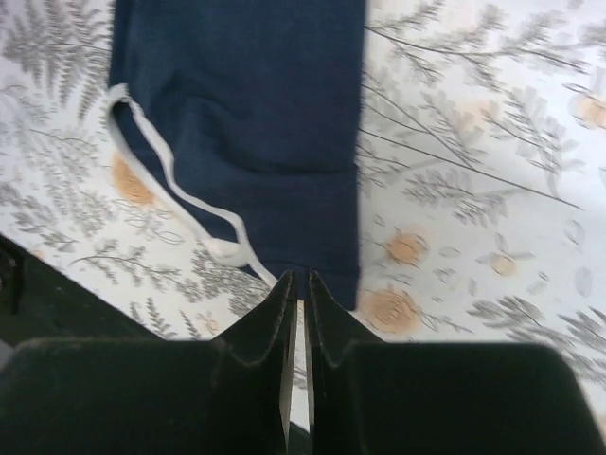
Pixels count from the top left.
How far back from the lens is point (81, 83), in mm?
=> 247 millimetres
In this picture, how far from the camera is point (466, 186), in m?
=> 0.180 metres
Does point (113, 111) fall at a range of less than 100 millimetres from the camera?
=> no
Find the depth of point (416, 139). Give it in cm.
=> 18.2 centimetres
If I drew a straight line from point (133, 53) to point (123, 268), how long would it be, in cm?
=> 15.2 centimetres
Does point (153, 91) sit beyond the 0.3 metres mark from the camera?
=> no
